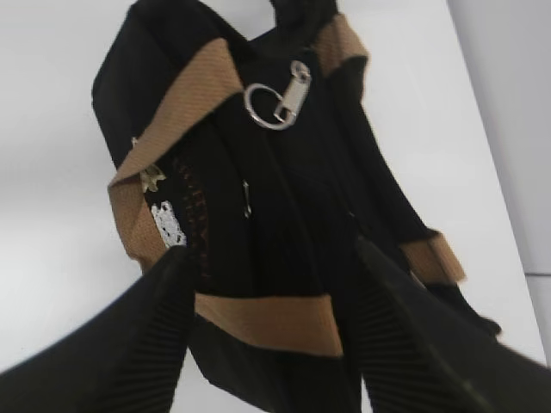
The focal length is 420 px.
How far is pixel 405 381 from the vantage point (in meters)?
0.079

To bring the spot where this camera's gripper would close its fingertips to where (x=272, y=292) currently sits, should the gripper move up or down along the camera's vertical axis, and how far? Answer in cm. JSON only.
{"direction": "down", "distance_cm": 2.7}

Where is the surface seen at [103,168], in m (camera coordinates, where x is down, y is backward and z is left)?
(-0.018, -0.343, 0.140)

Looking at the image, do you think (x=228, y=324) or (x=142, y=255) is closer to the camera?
(x=228, y=324)

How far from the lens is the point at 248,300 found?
0.223 meters

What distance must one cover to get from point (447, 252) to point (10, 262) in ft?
0.969

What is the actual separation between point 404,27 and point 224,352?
396 mm

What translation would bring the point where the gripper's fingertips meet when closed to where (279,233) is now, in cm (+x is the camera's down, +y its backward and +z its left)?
(-0.4, -8.7, -0.2)

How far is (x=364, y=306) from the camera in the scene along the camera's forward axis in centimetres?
10.5

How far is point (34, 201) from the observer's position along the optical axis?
0.322m

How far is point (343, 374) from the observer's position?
198mm

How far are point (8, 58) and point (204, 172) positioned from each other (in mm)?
216

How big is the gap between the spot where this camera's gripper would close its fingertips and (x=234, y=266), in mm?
112

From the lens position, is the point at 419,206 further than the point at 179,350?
Yes

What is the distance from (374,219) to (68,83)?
0.896 ft

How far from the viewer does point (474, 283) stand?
1.469 feet

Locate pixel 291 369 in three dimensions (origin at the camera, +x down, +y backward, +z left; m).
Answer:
(0.094, -0.223, -0.007)

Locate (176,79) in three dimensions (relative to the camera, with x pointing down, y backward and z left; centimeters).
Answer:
(-5.6, -21.2, 5.0)

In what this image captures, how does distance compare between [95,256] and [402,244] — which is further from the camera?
[95,256]

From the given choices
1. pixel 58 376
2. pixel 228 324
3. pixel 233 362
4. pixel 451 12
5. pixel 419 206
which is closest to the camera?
pixel 58 376

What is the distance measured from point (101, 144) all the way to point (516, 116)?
0.458 meters

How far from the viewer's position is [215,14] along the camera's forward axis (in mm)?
205

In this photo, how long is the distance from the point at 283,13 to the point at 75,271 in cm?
23.8

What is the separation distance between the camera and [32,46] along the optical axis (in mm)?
343

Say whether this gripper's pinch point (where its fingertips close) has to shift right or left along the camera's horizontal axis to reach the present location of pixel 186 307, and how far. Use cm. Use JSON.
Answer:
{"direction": "left", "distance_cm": 2.2}

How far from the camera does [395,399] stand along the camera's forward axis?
8.5cm

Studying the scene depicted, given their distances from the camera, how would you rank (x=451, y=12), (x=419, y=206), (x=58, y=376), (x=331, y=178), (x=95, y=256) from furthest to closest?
(x=451, y=12)
(x=419, y=206)
(x=95, y=256)
(x=331, y=178)
(x=58, y=376)
